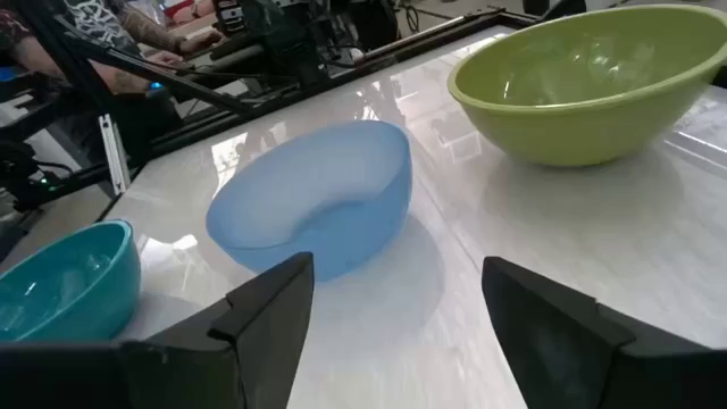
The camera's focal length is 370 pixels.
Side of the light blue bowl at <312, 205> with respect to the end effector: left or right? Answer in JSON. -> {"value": "left"}
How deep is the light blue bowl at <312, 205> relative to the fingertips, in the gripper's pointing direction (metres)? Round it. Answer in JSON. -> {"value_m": 0.23}
